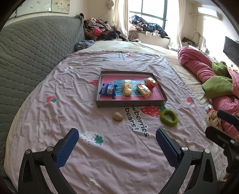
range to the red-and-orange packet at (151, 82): 41.7 cm
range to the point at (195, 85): 54.0 cm
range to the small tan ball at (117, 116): 32.2 cm
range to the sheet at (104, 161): 21.9 cm
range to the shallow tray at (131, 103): 36.7 cm
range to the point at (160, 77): 53.3 cm
